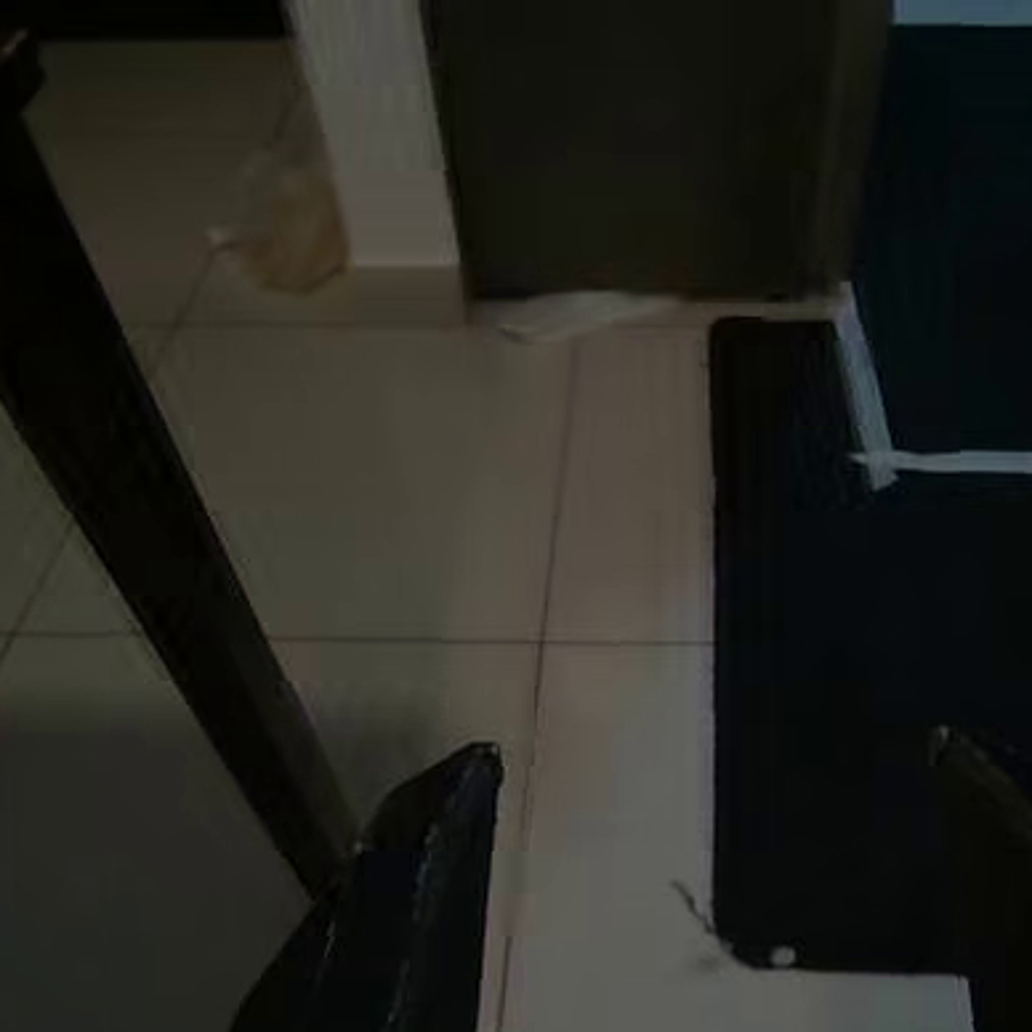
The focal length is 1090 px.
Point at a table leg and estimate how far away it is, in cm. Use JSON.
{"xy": [73, 387], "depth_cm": 41.4}
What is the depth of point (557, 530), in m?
1.115
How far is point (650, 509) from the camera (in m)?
1.129
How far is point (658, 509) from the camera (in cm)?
112.9
